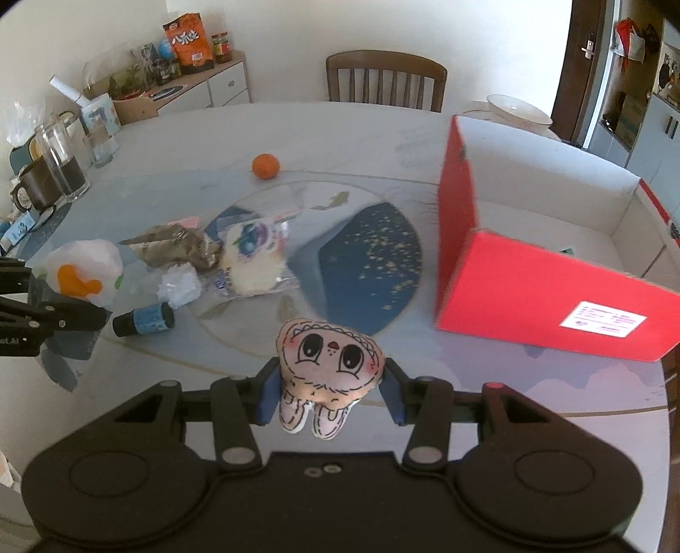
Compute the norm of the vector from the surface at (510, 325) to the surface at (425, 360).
71 mm.
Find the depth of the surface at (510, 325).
207 mm.
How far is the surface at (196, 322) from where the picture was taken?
248 mm.
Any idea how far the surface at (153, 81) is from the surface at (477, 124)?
1127 mm.
